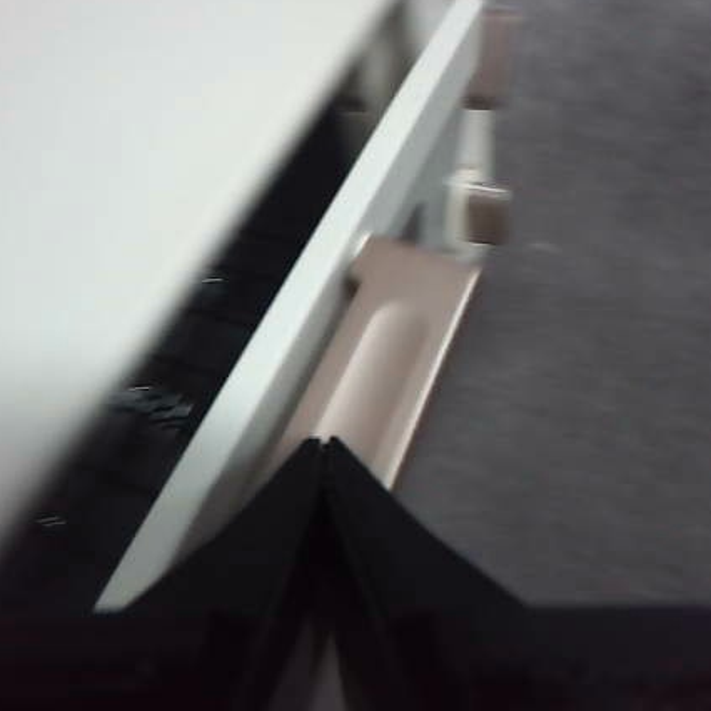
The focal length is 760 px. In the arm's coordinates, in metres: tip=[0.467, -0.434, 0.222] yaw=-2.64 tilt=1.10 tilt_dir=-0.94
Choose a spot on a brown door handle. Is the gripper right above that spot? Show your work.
Brown door handle: pixel (383, 363)
Going straight down, the gripper lands at: (327, 493)
Gap right in the picture ≈ 0.008 m
Gap up in the picture ≈ 0.032 m
Picture right, in the arm's axes = (cos(yaw), sin(yaw)) = (cos(-2.64), sin(-2.64)) = (-0.877, -0.481)
Picture up, in the arm's axes = (-sin(yaw), cos(yaw)) = (0.481, -0.877)
Move = gap right × picture right + gap up × picture up = 0.008 × (-0.877, -0.481) + 0.032 × (0.481, -0.877) = (0.008, -0.032) m
New position = tip + move = (0.467, -0.434) + (0.008, -0.032) = (0.475, -0.466) m
Distance to move = √(0.008² + (-0.032)²) = 0.033 m
Lined up (within 0.02 m)? 0.033 ≥ 0.02, so no
